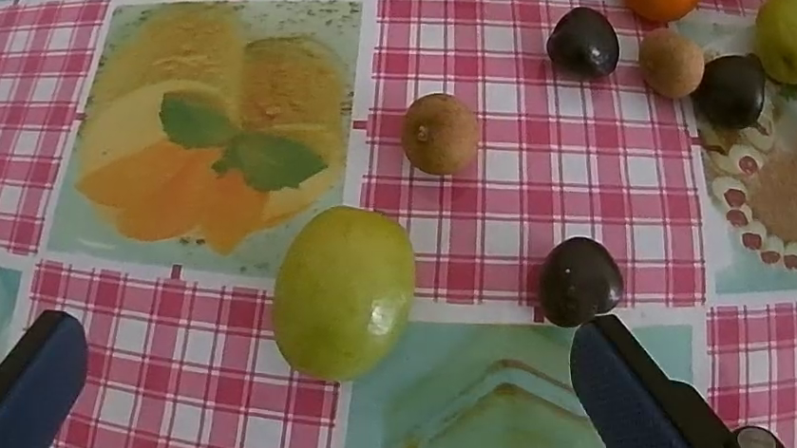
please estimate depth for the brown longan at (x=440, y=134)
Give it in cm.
Approx. 18.0 centimeters
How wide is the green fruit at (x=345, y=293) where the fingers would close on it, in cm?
Approx. 3.9 centimeters
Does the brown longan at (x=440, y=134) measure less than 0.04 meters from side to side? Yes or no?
Yes
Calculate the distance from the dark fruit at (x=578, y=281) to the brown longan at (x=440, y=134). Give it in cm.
Approx. 6.2 centimeters
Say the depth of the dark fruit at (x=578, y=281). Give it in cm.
Approx. 15.7 centimeters
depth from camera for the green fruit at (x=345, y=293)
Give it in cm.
Approx. 15.2 centimeters
